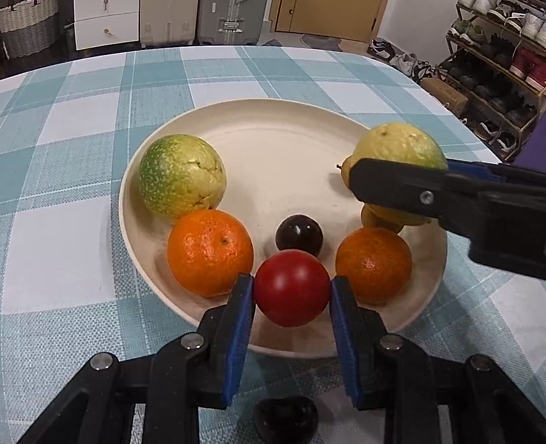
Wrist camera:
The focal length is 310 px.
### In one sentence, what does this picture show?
It shows robot grippers handling colorful fruit in a pale dish on a table with a checked cloth.

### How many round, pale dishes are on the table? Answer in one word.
One

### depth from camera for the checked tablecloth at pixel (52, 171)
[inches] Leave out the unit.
8.4

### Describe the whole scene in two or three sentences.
A robot gripper with dark fingers is at a round, pale dish of fruit, with a shiny red, round item between its fingertips. The dish sits on a table covered with a checked cloth, and another dark gripper reaches in from the right. Shoes on a rack and some furniture can be seen in the background.

